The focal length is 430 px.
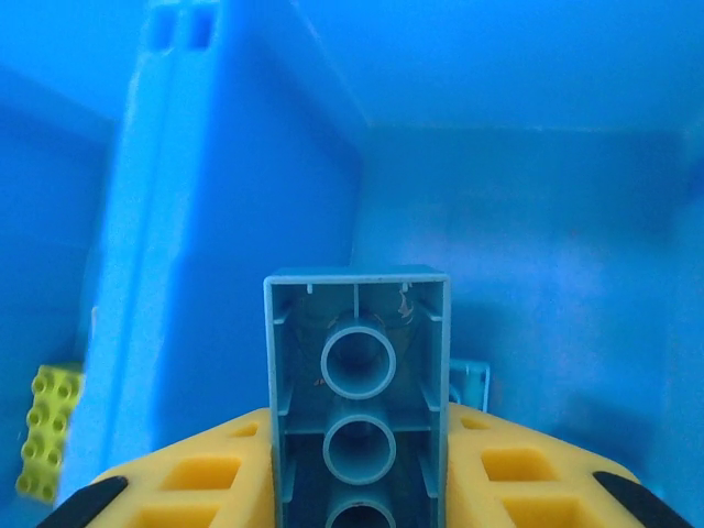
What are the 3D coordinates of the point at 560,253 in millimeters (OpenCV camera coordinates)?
(81, -4, 168)

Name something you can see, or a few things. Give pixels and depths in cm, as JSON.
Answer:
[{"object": "light blue brick", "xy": [359, 373], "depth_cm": 8.0}]

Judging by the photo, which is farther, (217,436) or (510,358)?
(510,358)

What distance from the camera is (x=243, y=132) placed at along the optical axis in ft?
0.369

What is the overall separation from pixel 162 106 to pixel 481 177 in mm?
126

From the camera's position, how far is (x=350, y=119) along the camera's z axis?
173 millimetres

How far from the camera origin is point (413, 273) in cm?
7.4

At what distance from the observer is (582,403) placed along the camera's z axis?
16.1 centimetres

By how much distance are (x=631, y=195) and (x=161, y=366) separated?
169 mm

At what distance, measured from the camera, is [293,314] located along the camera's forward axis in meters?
0.079

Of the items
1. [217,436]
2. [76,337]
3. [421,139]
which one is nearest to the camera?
[217,436]

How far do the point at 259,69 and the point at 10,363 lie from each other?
7.78 inches

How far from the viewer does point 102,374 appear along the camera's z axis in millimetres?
94

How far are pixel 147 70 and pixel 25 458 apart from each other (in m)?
0.217

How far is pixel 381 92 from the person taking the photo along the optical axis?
0.163m

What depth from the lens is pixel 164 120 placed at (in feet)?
0.320

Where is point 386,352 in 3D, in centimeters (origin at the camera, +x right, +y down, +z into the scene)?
(0.6, 1.6, 7.7)

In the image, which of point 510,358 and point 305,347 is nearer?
point 305,347
